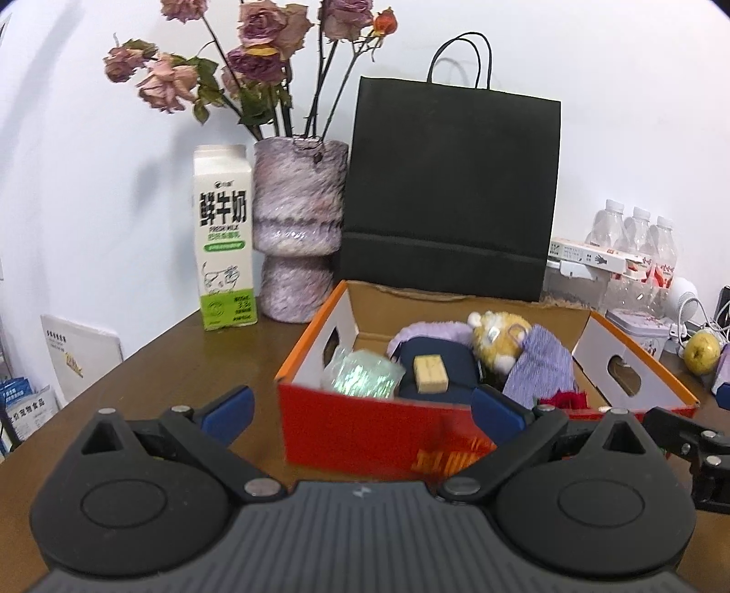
> gripper aperture needed for the small tan block?
(A) 1in
(B) 7in
(C) 4in
(D) 2in
(A) 1in
> How far does the brown table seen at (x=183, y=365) lie from the point of view of this shot?
(A) 22in
(B) 13in
(B) 13in
> distance from the brown table to the box seen at (x=365, y=429)?
(A) 5in
(B) 9in
(C) 17in
(B) 9in
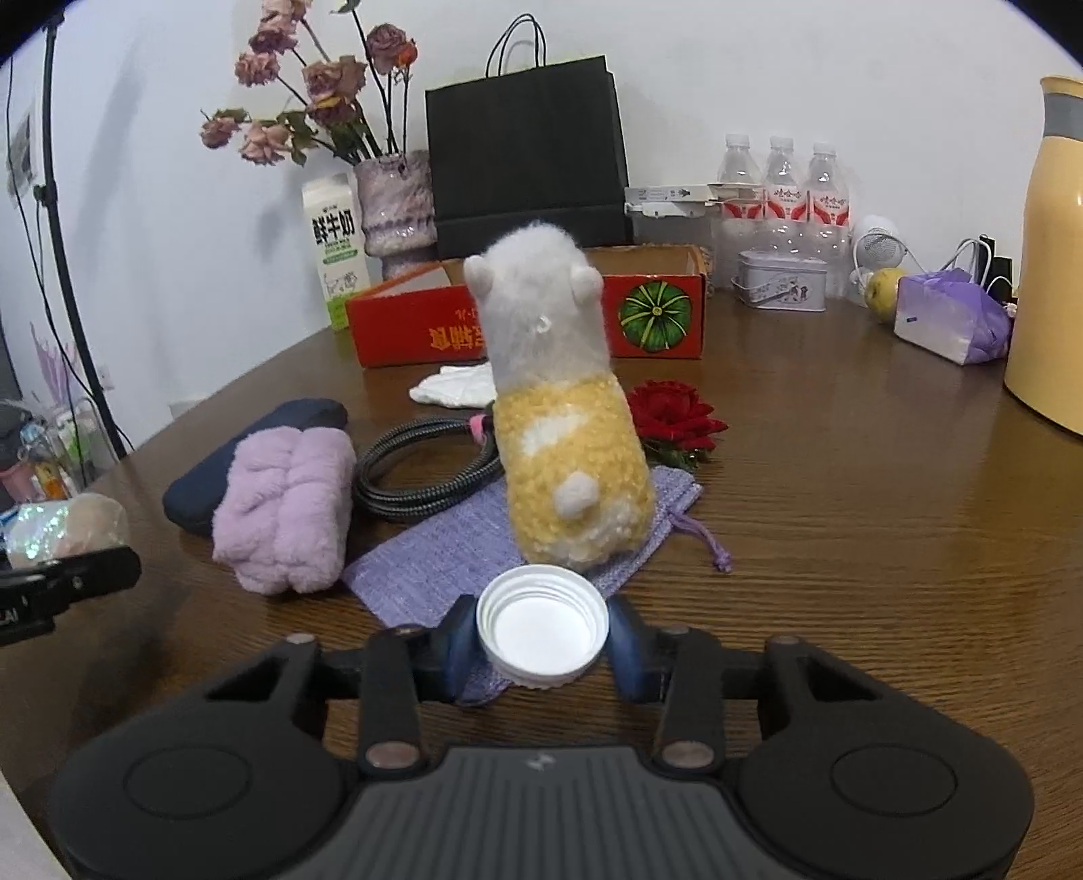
> How far does the purple drawstring pouch lie from the point of view of this shot?
(A) 30in
(B) 55in
(C) 16in
(D) 8in
(D) 8in
> distance from the purple drawstring pouch seen at (x=461, y=542) to the white bottle cap seen at (x=542, y=627)?
(A) 3in
(B) 2in
(A) 3in
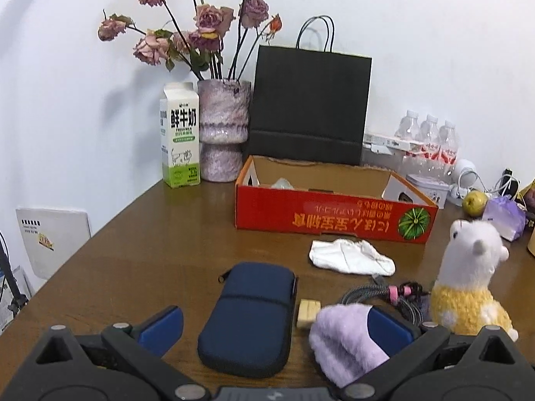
> How far does the red cardboard box lie from the point of view of this shot?
(A) 11in
(B) 17in
(C) 27in
(D) 42in
(B) 17in
> distance from the small tan block seen at (x=308, y=312) to the folded lilac fluffy cloth seen at (x=345, y=345)?
(A) 6in
(B) 3in
(B) 3in
